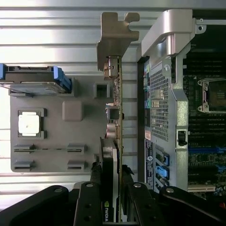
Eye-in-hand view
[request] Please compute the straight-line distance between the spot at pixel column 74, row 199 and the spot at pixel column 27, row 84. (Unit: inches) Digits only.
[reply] 7.9
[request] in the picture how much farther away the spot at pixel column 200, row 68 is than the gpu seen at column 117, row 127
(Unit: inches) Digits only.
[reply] 10.1
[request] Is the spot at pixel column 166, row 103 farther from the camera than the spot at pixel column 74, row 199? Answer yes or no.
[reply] yes
